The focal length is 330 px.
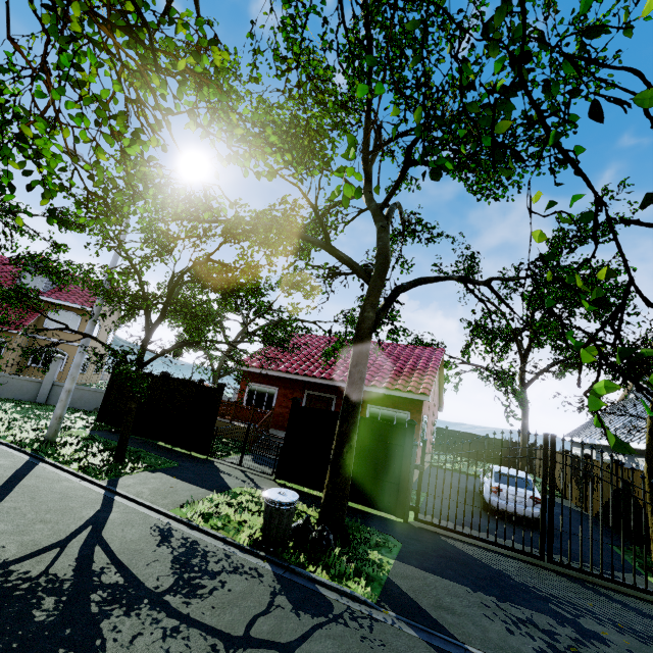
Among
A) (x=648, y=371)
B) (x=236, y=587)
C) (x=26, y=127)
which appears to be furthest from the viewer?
(x=648, y=371)

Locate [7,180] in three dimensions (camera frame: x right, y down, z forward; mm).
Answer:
(-3956, -1817, 4051)

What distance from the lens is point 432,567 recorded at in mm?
6441

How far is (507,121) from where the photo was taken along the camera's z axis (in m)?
2.17

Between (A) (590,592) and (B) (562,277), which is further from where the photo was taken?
(B) (562,277)

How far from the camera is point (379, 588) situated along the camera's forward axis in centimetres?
548

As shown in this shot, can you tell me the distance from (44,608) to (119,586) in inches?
31.9

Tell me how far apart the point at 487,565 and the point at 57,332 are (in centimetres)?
3105

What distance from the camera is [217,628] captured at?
3.92 metres

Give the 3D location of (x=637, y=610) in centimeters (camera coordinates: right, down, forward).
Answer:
(593, 542, 623)

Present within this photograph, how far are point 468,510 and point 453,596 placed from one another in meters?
6.14

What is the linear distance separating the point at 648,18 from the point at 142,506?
1471cm

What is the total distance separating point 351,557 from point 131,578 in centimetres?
370

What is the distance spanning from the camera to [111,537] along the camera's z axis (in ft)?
18.0

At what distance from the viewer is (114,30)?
148 inches

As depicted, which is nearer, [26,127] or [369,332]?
[26,127]

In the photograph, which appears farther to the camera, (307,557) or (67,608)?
(307,557)

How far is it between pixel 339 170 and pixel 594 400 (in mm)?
2464

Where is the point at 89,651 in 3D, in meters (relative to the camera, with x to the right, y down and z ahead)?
(-2.37, 3.25, 3.27)

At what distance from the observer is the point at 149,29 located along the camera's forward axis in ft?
10.4

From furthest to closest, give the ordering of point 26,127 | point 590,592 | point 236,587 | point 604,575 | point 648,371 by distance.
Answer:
point 648,371 > point 604,575 > point 590,592 > point 236,587 > point 26,127

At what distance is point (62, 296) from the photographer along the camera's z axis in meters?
25.8

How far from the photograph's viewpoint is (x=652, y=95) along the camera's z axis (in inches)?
56.0
